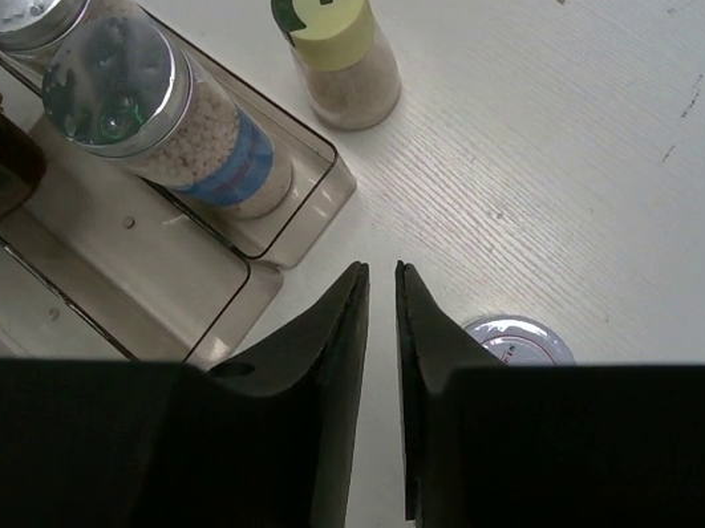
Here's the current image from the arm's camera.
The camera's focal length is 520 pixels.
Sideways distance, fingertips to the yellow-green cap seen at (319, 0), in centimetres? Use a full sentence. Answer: I need to move sideways to line up with the yellow-green cap seen at (319, 0), and the move is 3.6 centimetres to the left.
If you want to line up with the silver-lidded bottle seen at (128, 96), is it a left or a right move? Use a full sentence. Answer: In this image, the silver-lidded bottle seen at (128, 96) sits on the gripper's left.
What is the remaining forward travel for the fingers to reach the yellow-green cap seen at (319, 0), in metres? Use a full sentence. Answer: Along the tool axis, the yellow-green cap seen at (319, 0) sits beyond the tool tip by 0.161 metres.
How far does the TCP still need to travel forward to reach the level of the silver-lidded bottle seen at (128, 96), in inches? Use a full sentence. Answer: The forward distance from the fingertips along the approach axis to the silver-lidded bottle seen at (128, 96) is 3.2 inches.
